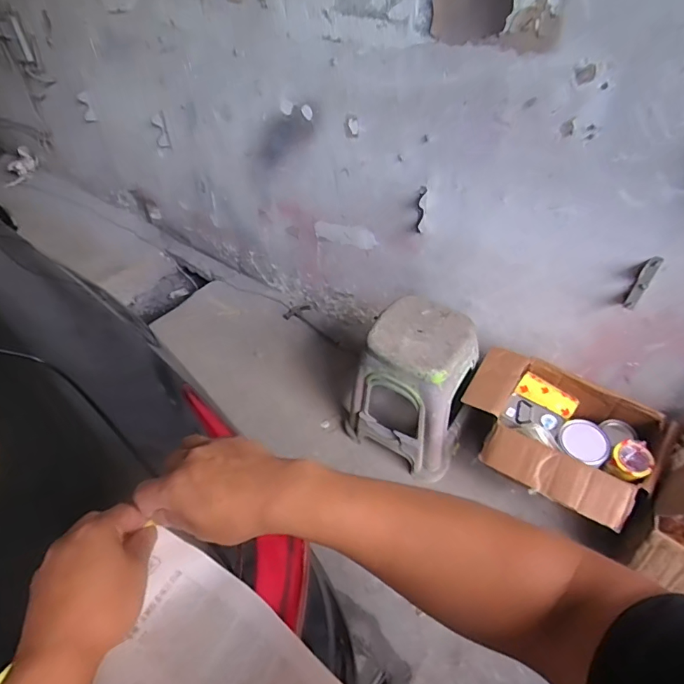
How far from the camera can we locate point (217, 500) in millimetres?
322

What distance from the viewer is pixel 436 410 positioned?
4.523 feet

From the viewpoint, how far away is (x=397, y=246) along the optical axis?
64.98 inches

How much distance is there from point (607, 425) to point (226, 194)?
6.158ft

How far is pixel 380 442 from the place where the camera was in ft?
5.165

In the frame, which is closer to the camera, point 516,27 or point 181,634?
point 181,634

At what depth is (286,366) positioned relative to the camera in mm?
1934

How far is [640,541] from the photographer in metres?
1.218

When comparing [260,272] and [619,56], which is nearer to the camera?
[619,56]

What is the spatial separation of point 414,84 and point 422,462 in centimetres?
117.9

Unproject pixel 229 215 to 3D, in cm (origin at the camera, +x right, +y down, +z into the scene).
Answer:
(-57.1, -64.2, 226.1)

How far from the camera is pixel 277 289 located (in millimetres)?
2324

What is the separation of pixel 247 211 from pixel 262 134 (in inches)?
16.69

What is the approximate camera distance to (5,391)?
0.526 m

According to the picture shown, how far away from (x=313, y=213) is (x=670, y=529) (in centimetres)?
165.5

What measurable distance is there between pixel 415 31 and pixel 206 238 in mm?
1694

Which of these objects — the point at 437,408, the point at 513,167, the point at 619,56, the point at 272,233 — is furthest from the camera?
the point at 272,233

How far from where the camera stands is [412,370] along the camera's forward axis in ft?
4.198

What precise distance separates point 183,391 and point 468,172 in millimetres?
1072

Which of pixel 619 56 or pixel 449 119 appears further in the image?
pixel 449 119

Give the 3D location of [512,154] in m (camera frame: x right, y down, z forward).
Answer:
(0.468, -0.514, 1.222)

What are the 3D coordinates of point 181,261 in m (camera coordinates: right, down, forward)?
(-0.974, -0.490, 2.697)

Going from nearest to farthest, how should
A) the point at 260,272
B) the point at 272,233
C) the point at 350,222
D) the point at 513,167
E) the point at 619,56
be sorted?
the point at 619,56
the point at 513,167
the point at 350,222
the point at 272,233
the point at 260,272
